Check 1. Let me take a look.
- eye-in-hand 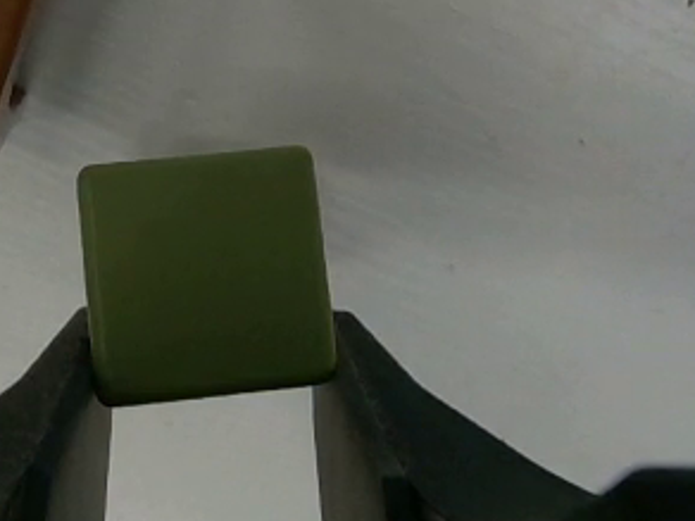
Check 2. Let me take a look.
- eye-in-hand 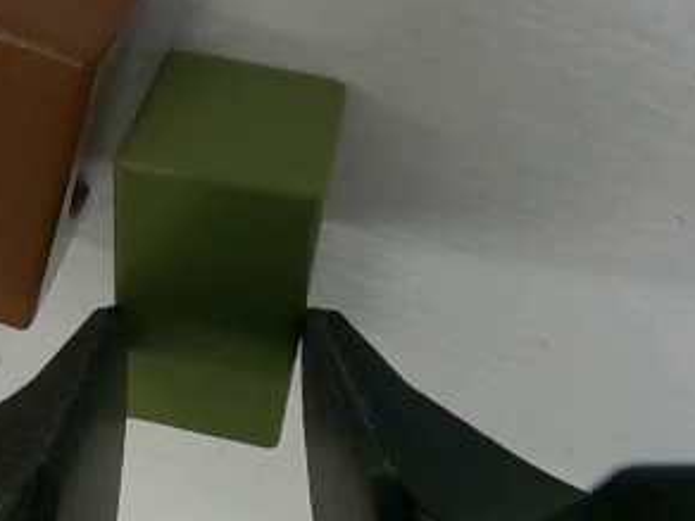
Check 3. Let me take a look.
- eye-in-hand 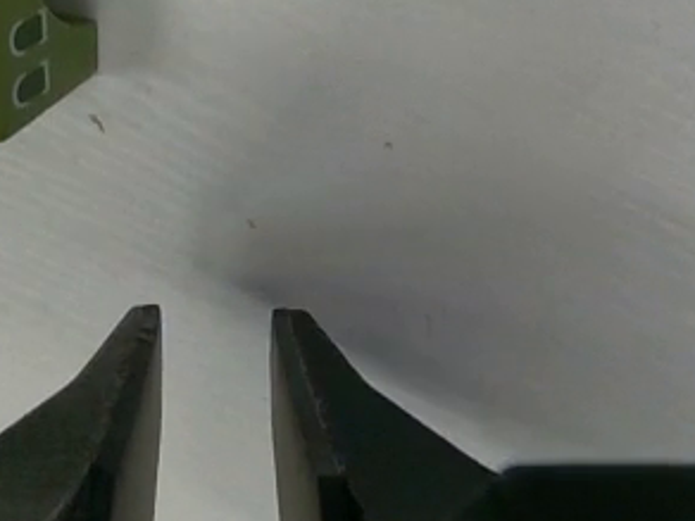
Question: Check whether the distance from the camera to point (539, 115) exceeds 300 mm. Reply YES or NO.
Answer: NO

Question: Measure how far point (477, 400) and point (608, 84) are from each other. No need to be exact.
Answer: 59 mm

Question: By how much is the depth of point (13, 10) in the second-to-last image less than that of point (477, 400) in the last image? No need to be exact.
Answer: 48 mm

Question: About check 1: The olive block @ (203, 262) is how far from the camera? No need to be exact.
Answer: 116 mm

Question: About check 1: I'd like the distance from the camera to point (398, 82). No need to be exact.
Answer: 165 mm

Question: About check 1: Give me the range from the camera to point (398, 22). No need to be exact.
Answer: 158 mm

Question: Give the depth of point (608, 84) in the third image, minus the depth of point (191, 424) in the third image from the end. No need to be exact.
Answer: -97 mm

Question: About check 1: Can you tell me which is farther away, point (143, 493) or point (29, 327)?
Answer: Point (143, 493)

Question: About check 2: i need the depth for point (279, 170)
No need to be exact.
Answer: 129 mm

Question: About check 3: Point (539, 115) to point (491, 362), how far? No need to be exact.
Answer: 44 mm

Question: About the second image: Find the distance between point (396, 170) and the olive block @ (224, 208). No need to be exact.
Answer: 41 mm

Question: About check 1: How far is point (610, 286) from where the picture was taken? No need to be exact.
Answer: 192 mm

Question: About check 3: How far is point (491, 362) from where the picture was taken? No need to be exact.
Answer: 160 mm

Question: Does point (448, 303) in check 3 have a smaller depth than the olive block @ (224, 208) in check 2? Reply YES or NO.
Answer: NO

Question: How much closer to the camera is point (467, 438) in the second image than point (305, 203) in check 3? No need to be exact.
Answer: 59 mm

